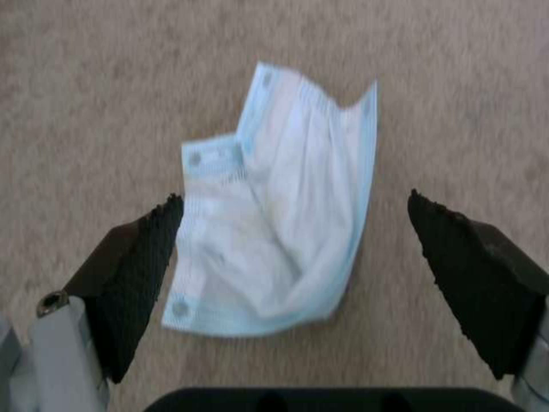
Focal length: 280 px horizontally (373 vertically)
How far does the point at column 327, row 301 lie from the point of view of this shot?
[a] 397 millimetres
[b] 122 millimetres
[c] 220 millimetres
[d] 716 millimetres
[b] 122 millimetres
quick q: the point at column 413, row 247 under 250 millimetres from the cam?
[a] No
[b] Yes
[b] Yes
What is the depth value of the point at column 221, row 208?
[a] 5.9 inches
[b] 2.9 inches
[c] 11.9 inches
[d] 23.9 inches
[a] 5.9 inches
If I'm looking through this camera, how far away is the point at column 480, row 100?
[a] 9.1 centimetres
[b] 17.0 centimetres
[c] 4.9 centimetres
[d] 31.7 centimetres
[b] 17.0 centimetres
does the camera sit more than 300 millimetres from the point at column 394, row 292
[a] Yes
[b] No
[b] No
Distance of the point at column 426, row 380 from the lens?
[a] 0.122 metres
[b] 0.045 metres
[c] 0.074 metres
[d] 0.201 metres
[a] 0.122 metres
